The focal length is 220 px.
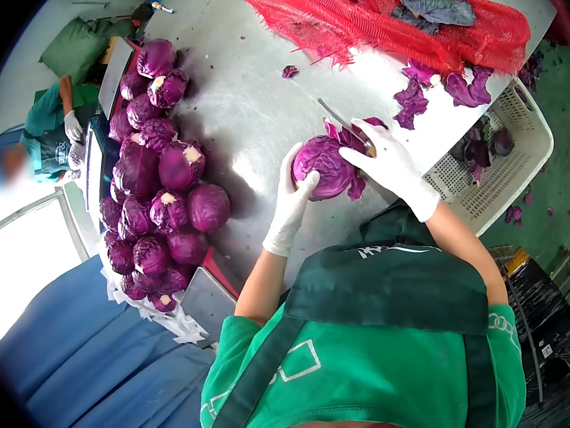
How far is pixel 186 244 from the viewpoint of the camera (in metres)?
0.524

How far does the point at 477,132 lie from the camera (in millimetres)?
552

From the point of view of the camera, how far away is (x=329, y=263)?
25.0 centimetres

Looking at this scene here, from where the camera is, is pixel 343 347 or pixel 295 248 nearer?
pixel 343 347

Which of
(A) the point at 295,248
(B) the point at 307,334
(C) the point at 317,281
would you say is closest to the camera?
(B) the point at 307,334

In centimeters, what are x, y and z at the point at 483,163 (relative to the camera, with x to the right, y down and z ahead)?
(67.1, -17.8, 50.2)

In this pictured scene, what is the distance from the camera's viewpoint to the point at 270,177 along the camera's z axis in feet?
1.622

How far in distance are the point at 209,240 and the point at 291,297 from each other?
460 millimetres

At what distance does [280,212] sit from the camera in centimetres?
36.2

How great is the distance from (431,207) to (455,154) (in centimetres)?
62.6

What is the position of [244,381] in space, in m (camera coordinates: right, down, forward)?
(-0.042, 0.156, 0.160)

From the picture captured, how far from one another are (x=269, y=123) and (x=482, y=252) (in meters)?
0.454

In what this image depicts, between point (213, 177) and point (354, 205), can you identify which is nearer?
point (354, 205)

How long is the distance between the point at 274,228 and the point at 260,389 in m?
0.257

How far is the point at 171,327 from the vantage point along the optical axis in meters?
0.865

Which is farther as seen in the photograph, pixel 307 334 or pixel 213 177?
pixel 213 177

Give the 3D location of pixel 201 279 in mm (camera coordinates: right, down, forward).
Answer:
(-223, 171, 532)

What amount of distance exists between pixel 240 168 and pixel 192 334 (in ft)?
2.587

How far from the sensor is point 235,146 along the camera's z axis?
1.620ft

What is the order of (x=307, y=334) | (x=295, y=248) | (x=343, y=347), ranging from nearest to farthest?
1. (x=343, y=347)
2. (x=307, y=334)
3. (x=295, y=248)

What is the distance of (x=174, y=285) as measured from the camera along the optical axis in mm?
604

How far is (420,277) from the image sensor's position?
19.7cm

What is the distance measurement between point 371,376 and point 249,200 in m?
0.467
